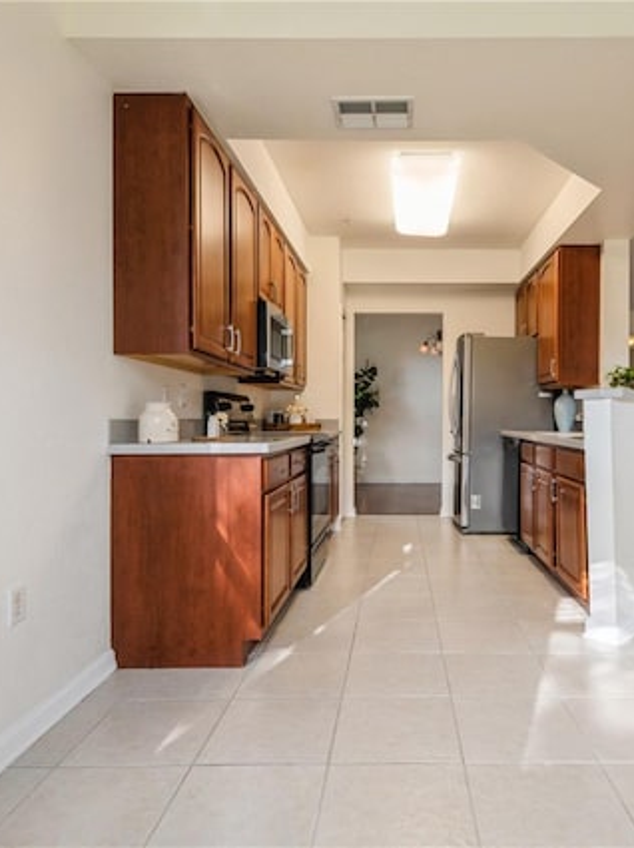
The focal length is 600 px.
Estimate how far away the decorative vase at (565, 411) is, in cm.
470.3
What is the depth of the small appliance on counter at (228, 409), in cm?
395.5
